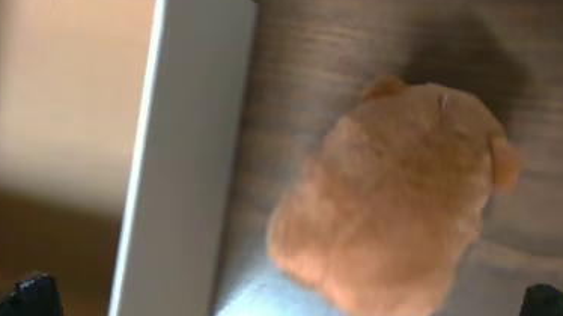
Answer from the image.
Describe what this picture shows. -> A blurry view from above shows a fuzzy orange-brown plush toy lying on a wood-grain surface beside an open box with a pale wall, with dark gripper tips at the bottom corners.
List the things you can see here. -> An orange-brown plush toy, a wood-grain surface, part of a box with a pale wall, and two dark gripper tips.
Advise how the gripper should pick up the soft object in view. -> Close the gripper gently around the middle of its body, since it is soft and will squash under light pressure.
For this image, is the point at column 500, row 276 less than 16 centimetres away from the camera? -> no
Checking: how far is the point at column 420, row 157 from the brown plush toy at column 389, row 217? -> The brown plush toy at column 389, row 217 lies at a distance from the point at column 420, row 157 of about 2.4 centimetres.
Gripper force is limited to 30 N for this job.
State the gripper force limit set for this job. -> The gripper force limit is 30 N.
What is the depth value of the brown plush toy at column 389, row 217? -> Seen from the camera, the brown plush toy at column 389, row 217 lies at a depth of 17.2 centimetres.
